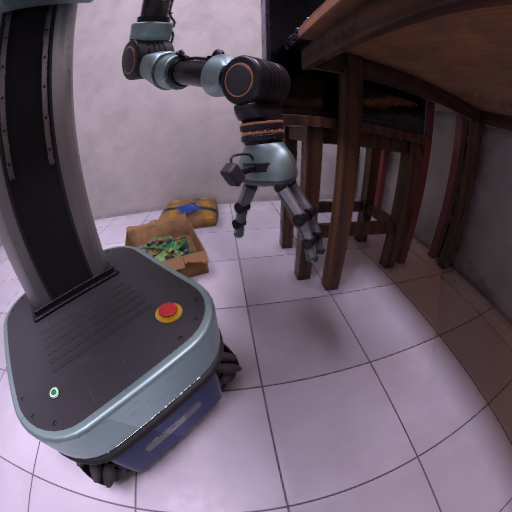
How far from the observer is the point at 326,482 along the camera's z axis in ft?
0.935

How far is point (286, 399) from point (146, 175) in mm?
1542

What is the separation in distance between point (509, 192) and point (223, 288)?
119.8 centimetres

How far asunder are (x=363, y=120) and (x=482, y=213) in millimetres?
686

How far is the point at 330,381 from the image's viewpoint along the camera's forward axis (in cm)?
49.5

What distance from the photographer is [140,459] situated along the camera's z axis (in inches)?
10.38

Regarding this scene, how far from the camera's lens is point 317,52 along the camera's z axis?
366 mm

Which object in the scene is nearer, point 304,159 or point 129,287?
point 129,287

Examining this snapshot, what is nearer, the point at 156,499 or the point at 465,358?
the point at 156,499

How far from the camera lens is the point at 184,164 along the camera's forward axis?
56.80 inches

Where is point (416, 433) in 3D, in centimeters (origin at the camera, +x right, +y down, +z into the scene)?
(36.0, 39.8, 33.2)

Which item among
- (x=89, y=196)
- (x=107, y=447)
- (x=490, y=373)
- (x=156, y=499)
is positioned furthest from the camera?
(x=89, y=196)

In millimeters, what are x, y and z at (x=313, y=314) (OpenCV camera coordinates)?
(178, 181, 700)

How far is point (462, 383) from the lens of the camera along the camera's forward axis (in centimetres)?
40.2

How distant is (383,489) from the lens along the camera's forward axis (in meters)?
0.244

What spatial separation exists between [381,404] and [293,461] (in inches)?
9.55

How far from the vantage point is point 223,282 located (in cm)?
85.0

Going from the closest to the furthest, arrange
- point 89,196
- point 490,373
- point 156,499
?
point 156,499 → point 490,373 → point 89,196

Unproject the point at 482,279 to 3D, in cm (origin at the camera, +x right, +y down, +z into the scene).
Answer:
(99.3, 10.3, 68.8)

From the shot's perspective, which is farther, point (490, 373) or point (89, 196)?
point (89, 196)

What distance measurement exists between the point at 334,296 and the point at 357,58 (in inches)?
29.10

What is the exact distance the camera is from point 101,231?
1307 mm

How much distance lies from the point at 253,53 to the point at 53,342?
5.581ft
